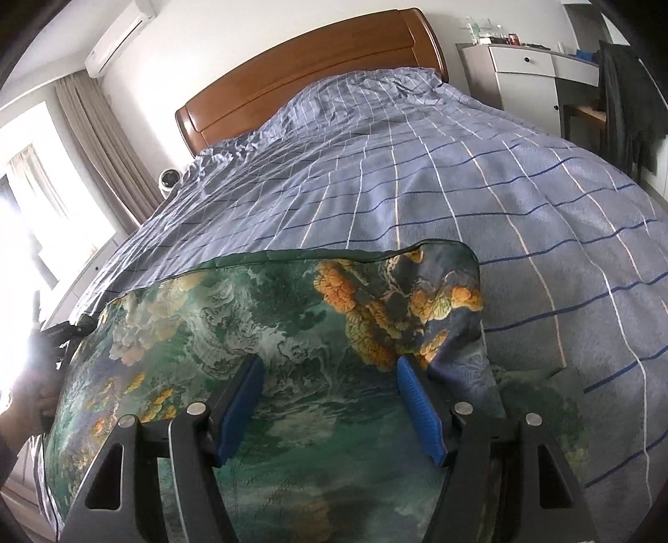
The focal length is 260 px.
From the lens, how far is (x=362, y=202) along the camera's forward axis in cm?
26.7

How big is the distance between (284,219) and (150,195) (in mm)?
2264

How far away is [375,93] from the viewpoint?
33.35 inches

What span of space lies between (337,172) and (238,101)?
1.45m

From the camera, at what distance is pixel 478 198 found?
191 mm

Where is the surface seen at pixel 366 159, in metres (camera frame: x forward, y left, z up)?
(0.358, -0.058, 0.200)

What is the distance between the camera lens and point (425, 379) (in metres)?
0.09

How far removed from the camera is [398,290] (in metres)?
0.13

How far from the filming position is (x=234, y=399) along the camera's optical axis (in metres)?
0.08

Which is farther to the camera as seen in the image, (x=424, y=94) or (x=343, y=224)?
(x=424, y=94)

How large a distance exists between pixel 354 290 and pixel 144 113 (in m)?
2.45

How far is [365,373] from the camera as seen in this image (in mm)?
116

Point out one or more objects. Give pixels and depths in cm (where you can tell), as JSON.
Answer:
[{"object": "blue checked duvet", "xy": [418, 166], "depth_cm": 27.2}, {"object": "white dresser", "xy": [527, 71]}, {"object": "large green garment", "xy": [258, 334]}, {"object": "wooden headboard", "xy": [300, 71], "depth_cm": 108.1}]

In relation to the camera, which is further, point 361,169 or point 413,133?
point 413,133

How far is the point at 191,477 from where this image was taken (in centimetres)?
4.4

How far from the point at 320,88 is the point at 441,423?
134.1 centimetres

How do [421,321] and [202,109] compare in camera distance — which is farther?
[202,109]

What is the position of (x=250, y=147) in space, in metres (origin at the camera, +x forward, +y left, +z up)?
(1.107, 0.388, 0.713)
